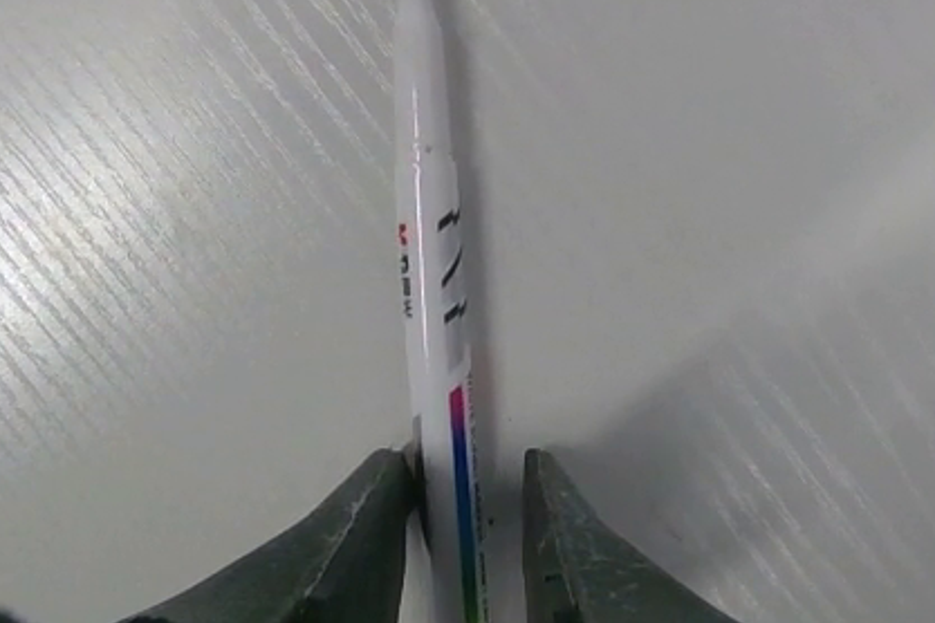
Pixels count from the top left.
Lining my fingers up with the white pen at (x=429, y=214) takes a sideways move of 1.2 centimetres left.
To be level with the white pen at (x=429, y=214), the gripper must still advance 2.3 centimetres.
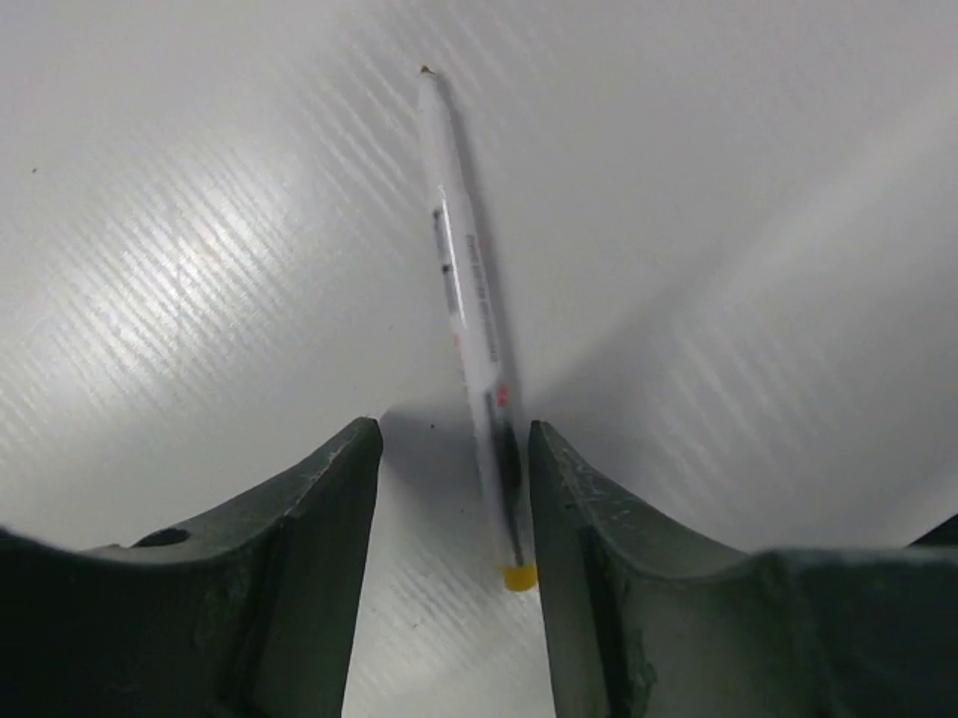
To be level with the white pen at (x=476, y=337), the gripper must still advance 1.7 centimetres.
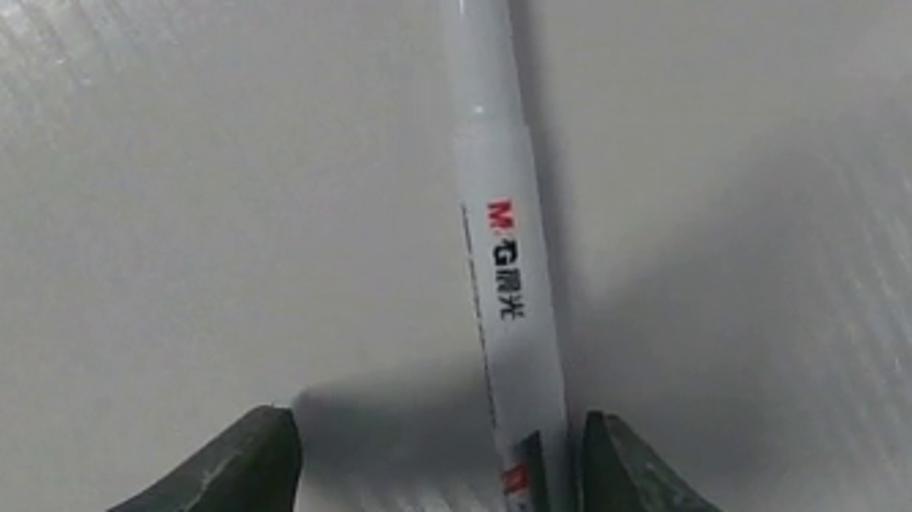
To be level with the white pen at (x=494, y=149), the gripper must still advance 1.9 centimetres.
